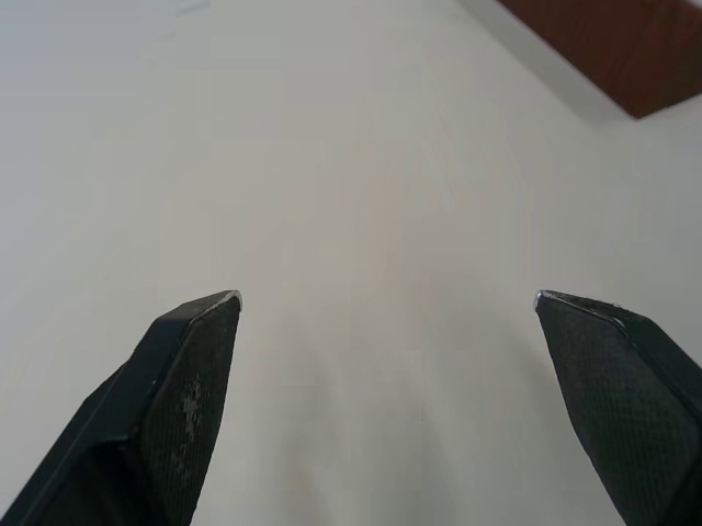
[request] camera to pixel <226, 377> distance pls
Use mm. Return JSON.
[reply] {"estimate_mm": 91}
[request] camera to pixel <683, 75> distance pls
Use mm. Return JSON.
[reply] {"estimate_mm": 199}
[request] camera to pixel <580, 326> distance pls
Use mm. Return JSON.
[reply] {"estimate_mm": 82}
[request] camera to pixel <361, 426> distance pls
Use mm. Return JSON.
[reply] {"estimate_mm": 146}
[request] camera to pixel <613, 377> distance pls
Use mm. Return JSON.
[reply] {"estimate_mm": 71}
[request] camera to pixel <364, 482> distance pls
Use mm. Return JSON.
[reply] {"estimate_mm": 137}
